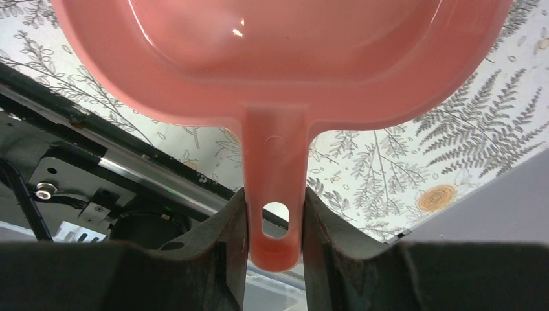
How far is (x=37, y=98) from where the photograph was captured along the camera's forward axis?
0.656 feet

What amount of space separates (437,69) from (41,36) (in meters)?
0.208

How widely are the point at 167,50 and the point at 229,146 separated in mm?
114

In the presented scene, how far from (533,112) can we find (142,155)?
0.332 m

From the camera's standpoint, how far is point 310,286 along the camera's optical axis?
0.098m

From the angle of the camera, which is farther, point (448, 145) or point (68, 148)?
point (448, 145)

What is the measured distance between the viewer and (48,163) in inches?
8.18

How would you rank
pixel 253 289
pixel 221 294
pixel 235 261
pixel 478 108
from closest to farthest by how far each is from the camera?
pixel 221 294
pixel 235 261
pixel 478 108
pixel 253 289

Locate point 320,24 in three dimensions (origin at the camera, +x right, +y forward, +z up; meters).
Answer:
(0.018, 0.115, 0.056)

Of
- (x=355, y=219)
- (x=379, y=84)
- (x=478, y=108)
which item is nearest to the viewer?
(x=379, y=84)

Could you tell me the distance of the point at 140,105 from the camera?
0.102m

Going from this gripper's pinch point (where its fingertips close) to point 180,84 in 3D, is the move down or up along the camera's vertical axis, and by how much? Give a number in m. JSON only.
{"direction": "up", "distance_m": 0.049}

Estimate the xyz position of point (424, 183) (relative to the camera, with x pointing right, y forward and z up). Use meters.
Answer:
(0.148, 0.279, -0.025)

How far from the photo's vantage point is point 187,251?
0.221 ft

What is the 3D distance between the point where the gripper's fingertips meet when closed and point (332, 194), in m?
0.138

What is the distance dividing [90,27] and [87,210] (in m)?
0.199

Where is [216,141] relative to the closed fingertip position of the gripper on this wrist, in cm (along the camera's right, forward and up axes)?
(-4.7, 7.1, 3.2)

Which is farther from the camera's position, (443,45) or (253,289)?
(253,289)

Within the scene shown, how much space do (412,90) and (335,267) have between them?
78 mm

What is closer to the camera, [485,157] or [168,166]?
[168,166]

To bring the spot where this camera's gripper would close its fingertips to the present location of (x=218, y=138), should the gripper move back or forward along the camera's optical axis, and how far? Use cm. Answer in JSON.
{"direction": "forward", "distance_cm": 7.0}

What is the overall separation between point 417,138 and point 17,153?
317 millimetres

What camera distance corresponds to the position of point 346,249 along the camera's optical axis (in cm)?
6.9

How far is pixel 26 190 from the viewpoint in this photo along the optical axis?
0.189 metres

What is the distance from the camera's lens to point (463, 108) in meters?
0.226

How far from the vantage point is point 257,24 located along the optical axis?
0.383 feet

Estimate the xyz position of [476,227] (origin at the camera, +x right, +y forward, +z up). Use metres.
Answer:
(0.248, 0.344, -0.085)
